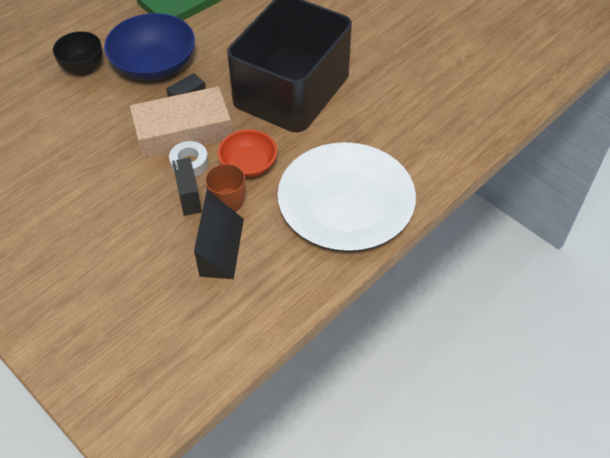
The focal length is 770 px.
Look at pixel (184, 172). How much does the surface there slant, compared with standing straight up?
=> ~90 deg
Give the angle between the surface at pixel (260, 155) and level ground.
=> ~1 deg
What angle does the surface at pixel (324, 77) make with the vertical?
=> ~0 deg
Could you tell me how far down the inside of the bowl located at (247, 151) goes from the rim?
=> ~2.0 cm
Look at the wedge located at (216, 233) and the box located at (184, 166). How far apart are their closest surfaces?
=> ~1.6 cm
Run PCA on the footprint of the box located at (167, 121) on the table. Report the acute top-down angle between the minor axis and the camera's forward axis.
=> ~17 deg
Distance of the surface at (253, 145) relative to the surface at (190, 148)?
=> ~9.9 cm
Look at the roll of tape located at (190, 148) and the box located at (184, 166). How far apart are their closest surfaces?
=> ~0.5 cm
